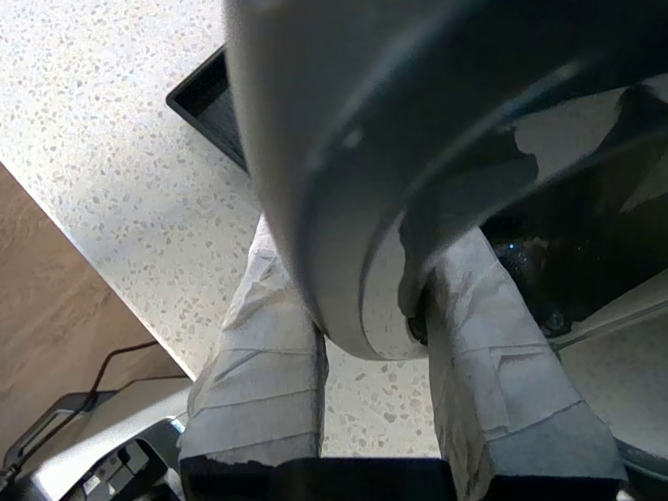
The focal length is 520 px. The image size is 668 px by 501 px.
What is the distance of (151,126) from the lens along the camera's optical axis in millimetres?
280

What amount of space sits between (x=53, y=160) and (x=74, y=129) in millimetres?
21

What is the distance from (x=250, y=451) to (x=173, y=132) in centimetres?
24.0

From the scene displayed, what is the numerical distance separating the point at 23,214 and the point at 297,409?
1174 millimetres

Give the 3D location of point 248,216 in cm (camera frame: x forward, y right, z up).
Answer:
(26.1, -4.4, 1.7)

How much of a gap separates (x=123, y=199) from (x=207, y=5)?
12.5cm

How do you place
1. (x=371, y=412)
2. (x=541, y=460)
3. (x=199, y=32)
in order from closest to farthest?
(x=541, y=460), (x=371, y=412), (x=199, y=32)

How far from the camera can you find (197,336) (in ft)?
0.81

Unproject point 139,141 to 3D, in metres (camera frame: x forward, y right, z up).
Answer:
(0.279, -0.107, 0.060)

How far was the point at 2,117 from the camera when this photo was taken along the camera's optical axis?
0.29m

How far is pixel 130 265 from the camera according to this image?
0.855ft

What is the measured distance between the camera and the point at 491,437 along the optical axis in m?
0.07

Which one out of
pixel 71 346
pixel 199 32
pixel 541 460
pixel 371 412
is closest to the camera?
pixel 541 460

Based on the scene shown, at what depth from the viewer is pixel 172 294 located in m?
0.25

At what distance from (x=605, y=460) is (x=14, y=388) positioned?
1135mm

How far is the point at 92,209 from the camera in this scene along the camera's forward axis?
271mm

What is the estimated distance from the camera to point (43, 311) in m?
1.00

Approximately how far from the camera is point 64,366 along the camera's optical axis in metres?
0.97

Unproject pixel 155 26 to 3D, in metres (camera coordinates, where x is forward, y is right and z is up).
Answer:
(0.298, -0.105, 0.131)

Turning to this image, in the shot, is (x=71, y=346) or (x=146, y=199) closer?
(x=146, y=199)

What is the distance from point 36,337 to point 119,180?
878mm

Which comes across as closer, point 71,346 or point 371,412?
point 371,412

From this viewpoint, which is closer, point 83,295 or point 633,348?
point 633,348
